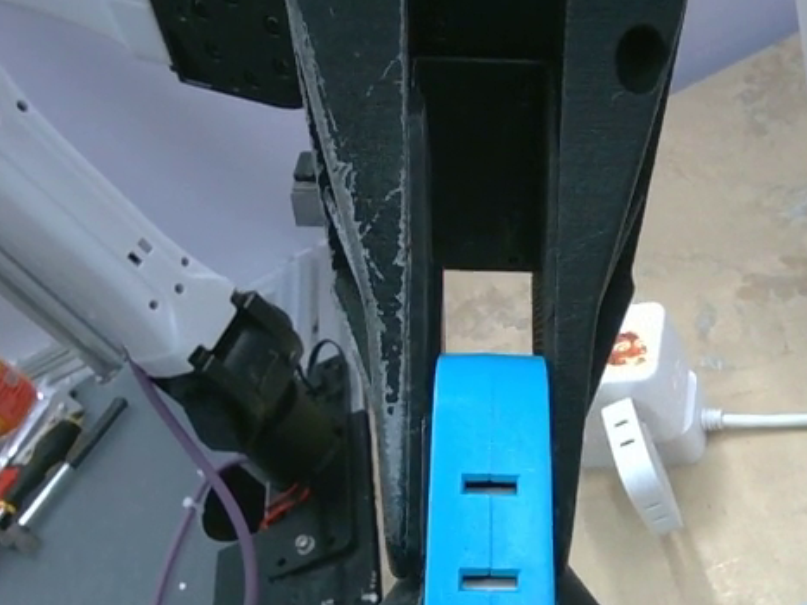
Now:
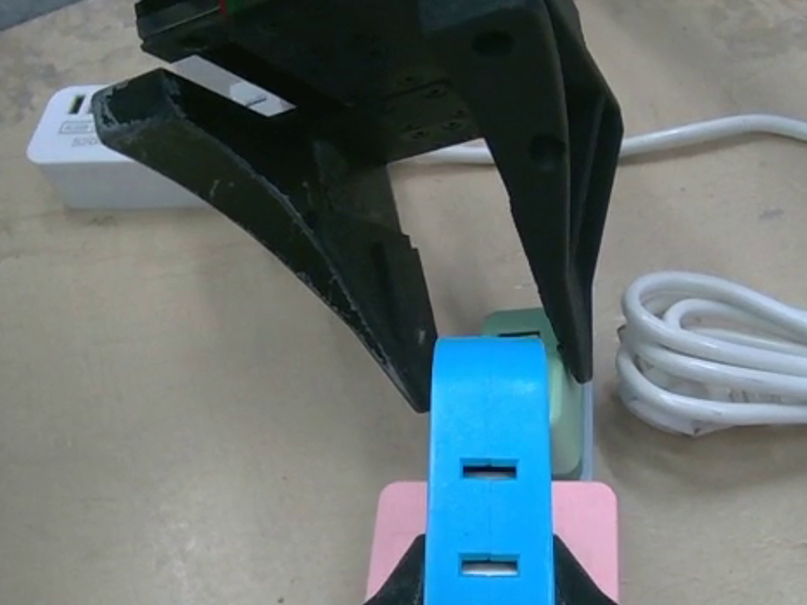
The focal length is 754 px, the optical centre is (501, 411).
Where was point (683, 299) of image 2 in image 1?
out of view
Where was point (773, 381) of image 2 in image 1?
out of view
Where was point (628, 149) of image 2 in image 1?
out of view
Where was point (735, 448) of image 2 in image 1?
out of view
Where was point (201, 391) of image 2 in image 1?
out of view
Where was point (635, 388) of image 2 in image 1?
out of view
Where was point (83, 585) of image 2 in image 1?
out of view
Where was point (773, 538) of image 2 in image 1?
out of view
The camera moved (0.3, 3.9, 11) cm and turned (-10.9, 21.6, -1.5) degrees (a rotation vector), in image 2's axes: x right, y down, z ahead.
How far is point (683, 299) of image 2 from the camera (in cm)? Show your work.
Same point in image 1: out of view, so can't triangulate
Depth ≈ 26.4 cm
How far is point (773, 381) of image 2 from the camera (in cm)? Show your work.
Same point in image 1: out of view, so can't triangulate
Depth ≈ 24.0 cm
